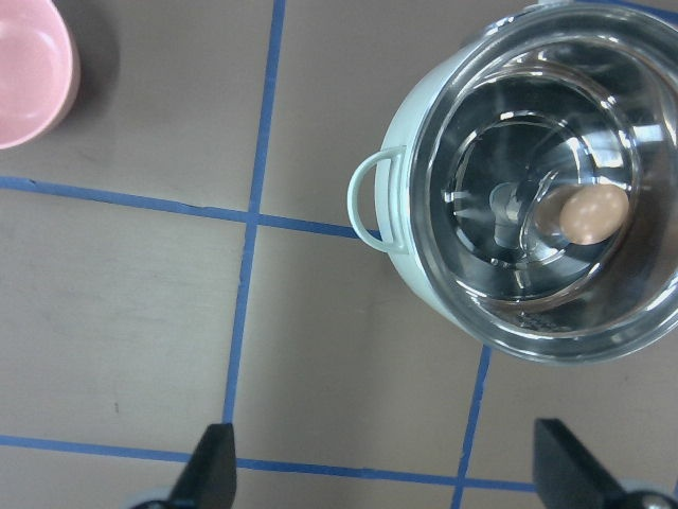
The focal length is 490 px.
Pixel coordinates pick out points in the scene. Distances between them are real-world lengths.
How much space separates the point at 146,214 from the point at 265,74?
16.1cm

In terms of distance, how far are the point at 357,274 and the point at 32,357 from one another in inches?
11.99

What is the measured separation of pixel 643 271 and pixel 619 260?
0.03m

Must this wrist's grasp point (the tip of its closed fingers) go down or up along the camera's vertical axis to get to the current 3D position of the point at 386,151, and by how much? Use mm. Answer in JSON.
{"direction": "up", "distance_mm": 128}

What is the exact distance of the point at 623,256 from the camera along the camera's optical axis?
1.312ft

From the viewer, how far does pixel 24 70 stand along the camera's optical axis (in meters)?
0.40

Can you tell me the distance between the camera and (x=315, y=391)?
468 mm

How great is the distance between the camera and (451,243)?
413 mm

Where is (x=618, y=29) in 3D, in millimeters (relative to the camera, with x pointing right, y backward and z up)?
(184, -326, 150)

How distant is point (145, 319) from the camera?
0.45 meters

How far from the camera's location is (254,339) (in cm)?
45.6

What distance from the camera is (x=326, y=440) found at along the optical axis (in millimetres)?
476

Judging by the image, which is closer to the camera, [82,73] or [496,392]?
[82,73]

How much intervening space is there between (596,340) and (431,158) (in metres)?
0.18

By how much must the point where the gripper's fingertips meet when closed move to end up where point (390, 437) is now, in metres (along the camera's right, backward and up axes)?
(0.034, -0.321, -0.122)

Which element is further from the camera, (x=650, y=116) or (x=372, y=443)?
(x=372, y=443)

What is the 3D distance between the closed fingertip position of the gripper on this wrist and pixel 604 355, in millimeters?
252

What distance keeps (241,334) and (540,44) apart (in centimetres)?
33.9

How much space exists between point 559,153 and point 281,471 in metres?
0.39

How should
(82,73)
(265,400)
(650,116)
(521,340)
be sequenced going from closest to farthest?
(521,340), (650,116), (82,73), (265,400)

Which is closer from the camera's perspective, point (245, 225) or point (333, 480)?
point (245, 225)

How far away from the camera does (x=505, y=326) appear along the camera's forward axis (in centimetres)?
34.0

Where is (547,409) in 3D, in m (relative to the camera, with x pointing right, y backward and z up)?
(0.204, -0.490, -0.156)

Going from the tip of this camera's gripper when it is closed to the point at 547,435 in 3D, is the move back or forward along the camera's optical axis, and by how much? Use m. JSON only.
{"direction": "back", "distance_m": 0.025}

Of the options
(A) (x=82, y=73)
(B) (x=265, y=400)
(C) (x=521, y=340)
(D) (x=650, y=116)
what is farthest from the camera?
(B) (x=265, y=400)

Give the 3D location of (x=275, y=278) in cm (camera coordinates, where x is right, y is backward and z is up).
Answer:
(-6.2, -45.0, -2.3)

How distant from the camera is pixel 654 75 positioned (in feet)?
1.15
